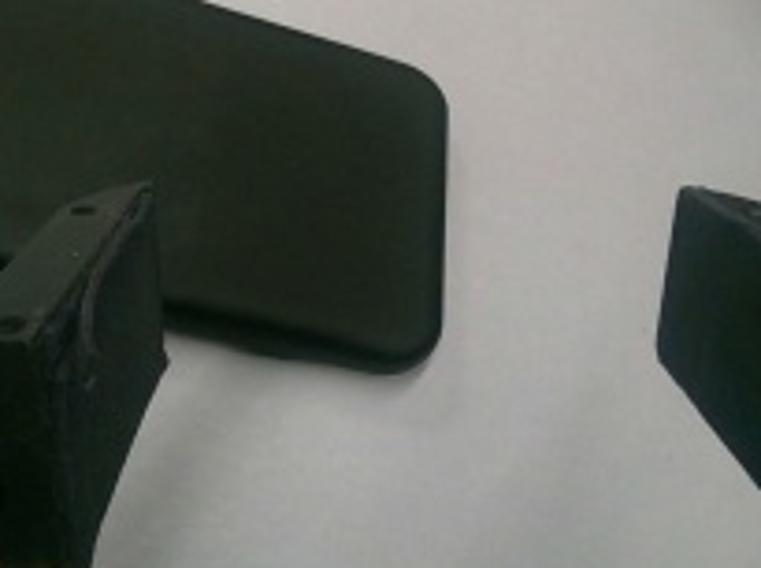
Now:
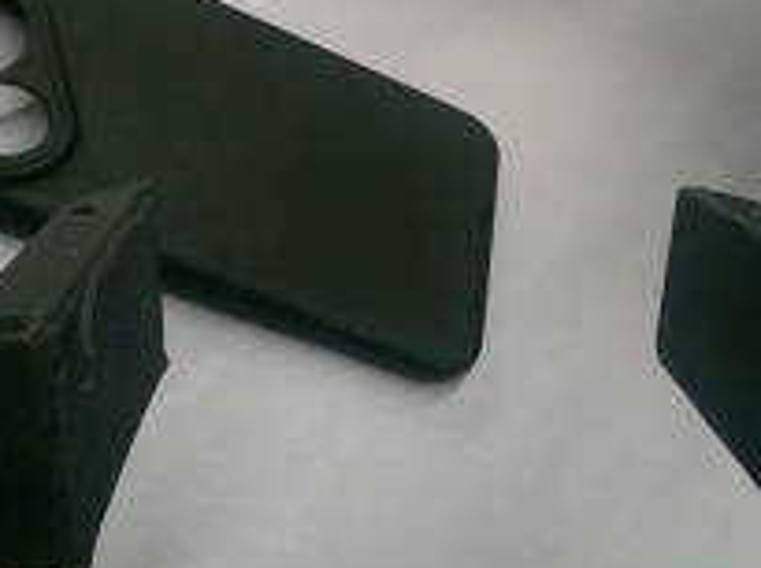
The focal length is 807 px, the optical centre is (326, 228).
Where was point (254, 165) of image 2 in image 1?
[160, 154]
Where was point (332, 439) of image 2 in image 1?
[277, 454]
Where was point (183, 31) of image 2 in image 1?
[68, 12]
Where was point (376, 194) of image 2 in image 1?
[306, 171]
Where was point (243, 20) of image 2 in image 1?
out of view
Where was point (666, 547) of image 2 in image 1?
[669, 524]
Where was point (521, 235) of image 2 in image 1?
[480, 195]
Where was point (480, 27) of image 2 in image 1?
out of view
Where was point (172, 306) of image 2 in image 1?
hidden
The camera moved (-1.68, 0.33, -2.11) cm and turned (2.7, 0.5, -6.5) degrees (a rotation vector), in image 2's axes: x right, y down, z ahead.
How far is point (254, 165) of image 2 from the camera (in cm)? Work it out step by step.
In image 1: (160, 154)
Lens distortion: small
Without the rotation = (160, 154) rotated by (-2.7, -0.5, 6.5) degrees = (161, 173)
Shift in x = 161 − 254 = -93 px
Pixels from centre = 161 − 326 = -165 px
Depth = (focal length × move right − pixels from centre × move ahead) / shift = (807 × (-1.68) − (-165) × (-2.11)) / (-93) = (-1355.76 − 348.15) / (-93) = -1703.91 / (-93) = 18.3 cm
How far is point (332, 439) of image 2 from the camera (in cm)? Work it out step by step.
In image 1: (277, 454)
Lens distortion: small
Without the rotation = (277, 454) rotated by (-2.7, -0.5, 6.5) degrees = (241, 488)
Shift in x = 241 − 332 = -91 px
Pixels from centre = 241 − 326 = -85 px
Depth = (focal length × move right − pixels from centre × move ahead) / shift = (807 × (-1.68) − (-85) × (-2.11)) / (-91) = (-1355.76 − 179.35) / (-91) = -1535.11 / (-91) = 16.9 cm
